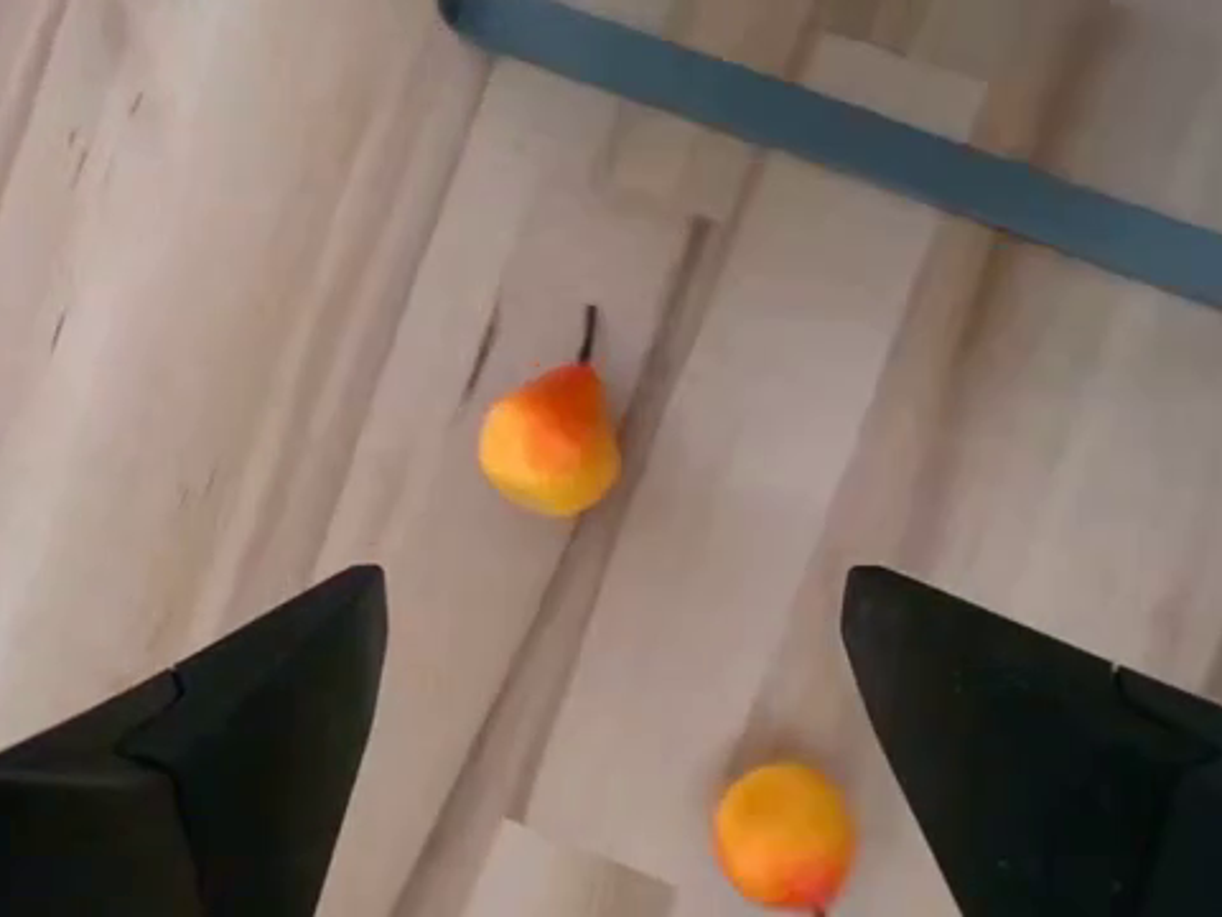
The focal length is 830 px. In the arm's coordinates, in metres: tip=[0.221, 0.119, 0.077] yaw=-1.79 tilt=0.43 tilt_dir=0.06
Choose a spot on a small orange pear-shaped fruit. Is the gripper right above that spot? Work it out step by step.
Small orange pear-shaped fruit: at (548, 447)
Going straight down, the gripper lands at: (639, 569)
Gap right in the image ≈ -0.019 m
Gap up in the image ≈ 0.029 m
Image right, in the arm's axes = (cos(yaw), sin(yaw)) = (cos(-1.79), sin(-1.79)) = (-0.217, -0.976)
Image up, in the arm's axes = (-sin(yaw), cos(yaw)) = (0.976, -0.217)
Move = gap right * image right + gap up * image up = -0.019 * (-0.217, -0.976) + 0.029 * (0.976, -0.217) = (0.032, 0.012) m
Target = tip + move = (0.221, 0.119) + (0.032, 0.012) = (0.253, 0.131) m
Distance to move = sqrt(0.032^2 + 0.012^2) = 0.034 m
Lined up (within 0.02 m)? 0.034 >= 0.02, so no
